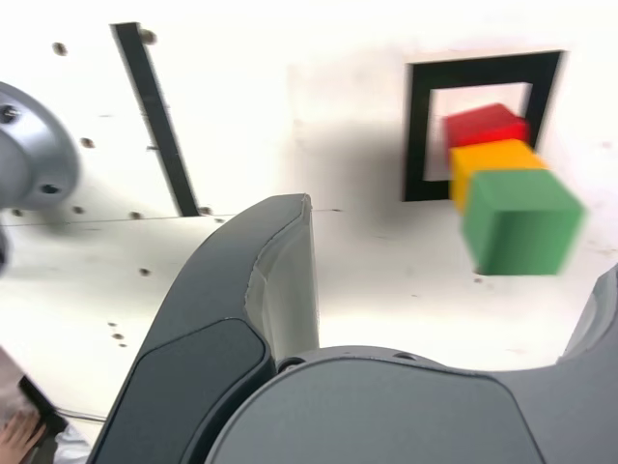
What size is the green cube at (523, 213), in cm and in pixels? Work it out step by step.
Physical size ≈ 5.0 cm
Opposite edges: (523, 170), (523, 275)
Size in the image = 275 - 170 = 105 px
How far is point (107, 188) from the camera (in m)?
0.32
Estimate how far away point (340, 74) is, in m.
0.25
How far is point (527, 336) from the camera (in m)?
0.39
